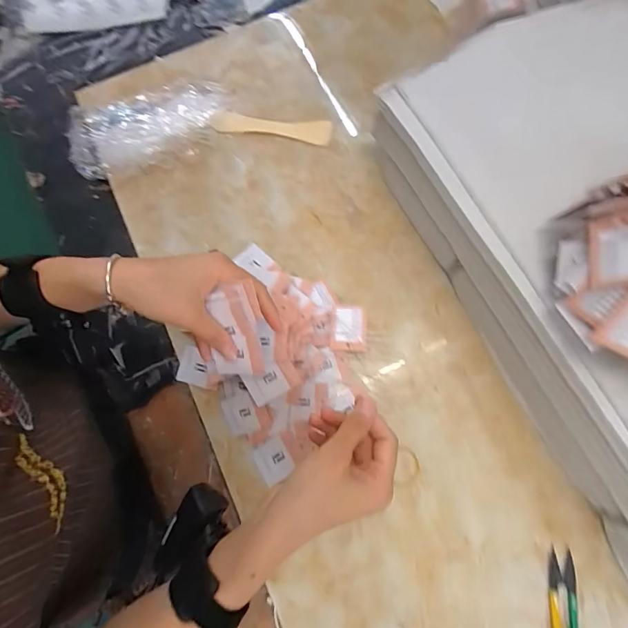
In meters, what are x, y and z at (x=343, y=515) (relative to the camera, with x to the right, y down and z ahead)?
(0.021, 0.143, 0.284)

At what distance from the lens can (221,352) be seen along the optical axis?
0.343 metres

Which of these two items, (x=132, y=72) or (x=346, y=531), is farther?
(x=132, y=72)

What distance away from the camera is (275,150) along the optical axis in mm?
502

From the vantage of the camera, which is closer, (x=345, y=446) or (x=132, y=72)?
(x=345, y=446)

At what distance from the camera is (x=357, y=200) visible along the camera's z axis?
0.475 m

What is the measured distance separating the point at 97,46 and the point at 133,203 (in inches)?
10.77

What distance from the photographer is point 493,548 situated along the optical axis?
372mm

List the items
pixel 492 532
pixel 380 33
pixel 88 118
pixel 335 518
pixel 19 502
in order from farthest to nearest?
pixel 380 33
pixel 88 118
pixel 492 532
pixel 335 518
pixel 19 502

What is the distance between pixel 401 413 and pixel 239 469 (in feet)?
0.570

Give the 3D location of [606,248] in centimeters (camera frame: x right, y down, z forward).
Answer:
(20.1, -4.5, 27.3)

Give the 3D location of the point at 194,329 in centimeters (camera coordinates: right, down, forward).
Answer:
(-9.8, 1.3, 32.5)

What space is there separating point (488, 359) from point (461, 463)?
0.109 m

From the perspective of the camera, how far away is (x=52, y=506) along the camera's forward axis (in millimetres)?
251

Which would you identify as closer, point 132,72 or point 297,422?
point 297,422

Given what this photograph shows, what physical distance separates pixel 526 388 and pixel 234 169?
415mm

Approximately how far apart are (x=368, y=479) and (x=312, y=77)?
1.669 feet

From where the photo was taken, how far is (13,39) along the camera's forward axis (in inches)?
23.28

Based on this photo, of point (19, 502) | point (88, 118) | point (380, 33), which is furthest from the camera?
point (380, 33)

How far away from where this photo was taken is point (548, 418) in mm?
394

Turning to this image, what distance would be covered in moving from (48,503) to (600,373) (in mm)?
396

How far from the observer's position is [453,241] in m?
0.399

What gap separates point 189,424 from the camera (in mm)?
419
